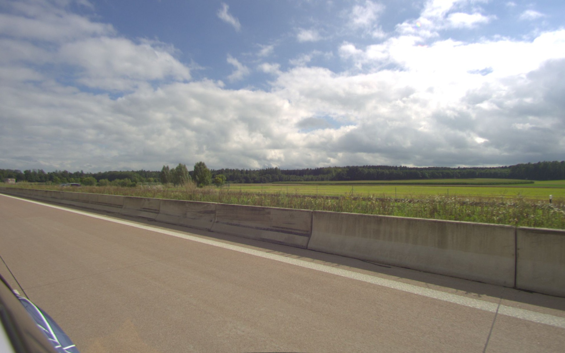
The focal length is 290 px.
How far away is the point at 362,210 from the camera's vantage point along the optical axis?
602 centimetres

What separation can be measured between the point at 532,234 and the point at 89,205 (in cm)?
1856

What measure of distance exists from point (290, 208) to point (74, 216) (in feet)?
35.3

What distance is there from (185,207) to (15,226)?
588 centimetres

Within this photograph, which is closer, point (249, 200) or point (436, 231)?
point (436, 231)

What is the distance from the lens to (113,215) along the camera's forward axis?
12998 mm

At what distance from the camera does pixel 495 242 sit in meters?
4.25

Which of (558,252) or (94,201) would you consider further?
(94,201)

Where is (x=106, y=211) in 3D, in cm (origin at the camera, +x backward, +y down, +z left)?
(-1424, 170, 830)

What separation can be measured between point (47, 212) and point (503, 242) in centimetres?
1867

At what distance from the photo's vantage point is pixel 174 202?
34.0 ft

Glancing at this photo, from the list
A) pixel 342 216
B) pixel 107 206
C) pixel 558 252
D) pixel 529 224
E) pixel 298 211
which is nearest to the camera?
pixel 558 252

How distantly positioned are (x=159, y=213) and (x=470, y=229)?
9.91 metres

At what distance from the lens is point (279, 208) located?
705cm

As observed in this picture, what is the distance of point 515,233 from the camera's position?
4.10 m

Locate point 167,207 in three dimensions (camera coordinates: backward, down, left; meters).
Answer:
(-10.64, 1.13, 3.99)

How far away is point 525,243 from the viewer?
13.3 feet

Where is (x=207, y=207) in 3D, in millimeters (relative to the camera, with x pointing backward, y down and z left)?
(-8993, 950, 2157)

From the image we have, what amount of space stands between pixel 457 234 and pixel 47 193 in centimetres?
2876

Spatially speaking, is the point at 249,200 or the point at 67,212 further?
the point at 67,212

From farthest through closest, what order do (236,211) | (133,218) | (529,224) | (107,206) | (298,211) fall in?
1. (107,206)
2. (133,218)
3. (236,211)
4. (298,211)
5. (529,224)

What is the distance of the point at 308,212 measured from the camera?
6.52 meters

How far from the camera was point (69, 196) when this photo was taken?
63.9ft
